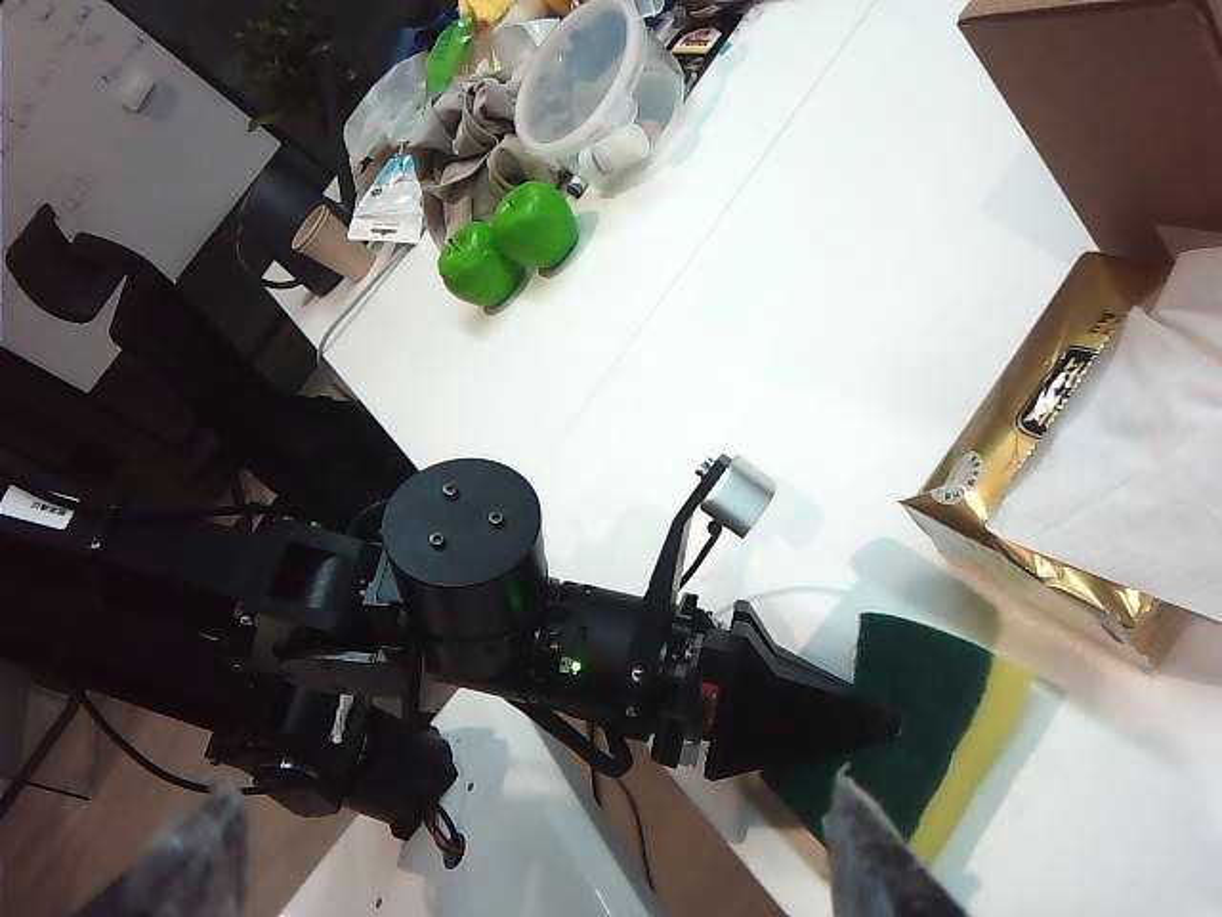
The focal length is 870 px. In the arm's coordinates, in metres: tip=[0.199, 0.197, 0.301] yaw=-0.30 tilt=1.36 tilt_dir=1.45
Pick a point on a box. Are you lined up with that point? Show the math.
Box: pixel (1127, 98)
Where the gripper would land if it went straight down: below the image
Offset right in the image ≈ 0.106 m
Offset up in the image ≈ 0.241 m
Image right, in the arm's axes = (cos(yaw), sin(yaw)) = (cos(-0.30), sin(-0.30)) = (0.955, -0.296)
Image up, in the arm's axes = (-sin(yaw), cos(yaw)) = (0.296, 0.955)
Move = offset right × image right + offset up × image up = 0.106 × (0.955, -0.296) + 0.241 × (0.296, 0.955) = (0.173, 0.199) m
Target = tip + move = (0.199, 0.197) + (0.173, 0.199) = (0.372, 0.396) m
Distance to move = √(0.173² + 0.199²) = 0.264 m
Lined up (within 0.02 m)? 0.264 ≥ 0.02, so no
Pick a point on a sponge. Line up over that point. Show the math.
Sponge: pixel (946, 726)
Where the gripper would land if it went straight down: below the image
Offset right in the image ≈ -0.045 m
Offset up in the image ≈ 0.119 m
Image right, in the arm's axes = (cos(yaw), sin(yaw)) = (cos(-0.30), sin(-0.30)) = (0.955, -0.296)
Image up, in the arm's axes = (-sin(yaw), cos(yaw)) = (0.296, 0.955)
Move = offset right × image right + offset up × image up = -0.045 × (0.955, -0.296) + 0.119 × (0.296, 0.955) = (-0.008, 0.127) m
Target = tip + move = (0.199, 0.197) + (-0.008, 0.127) = (0.191, 0.324) m
Distance to move = √((-0.008)² + 0.127²) = 0.127 m
Already lined up (within 0.02 m)? 0.127 ≥ 0.02, so no
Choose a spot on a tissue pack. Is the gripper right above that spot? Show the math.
Tissue pack: pixel (1070, 449)
Where the gripper would land if it went straight down: below the image
Offset right in the image ≈ 0.040 m
Offset up in the image ≈ 0.183 m
Image right, in the arm's axes = (cos(yaw), sin(yaw)) = (cos(-0.30), sin(-0.30)) = (0.955, -0.296)
Image up, in the arm's axes = (-sin(yaw), cos(yaw)) = (0.296, 0.955)
Move = offset right × image right + offset up × image up = 0.040 × (0.955, -0.296) + 0.183 × (0.296, 0.955) = (0.092, 0.163) m
Target = tip + move = (0.199, 0.197) + (0.092, 0.163) = (0.291, 0.360) m
Distance to move = √(0.092² + 0.163²) = 0.187 m
Lined up (within 0.02 m)? 0.187 ≥ 0.02, so no
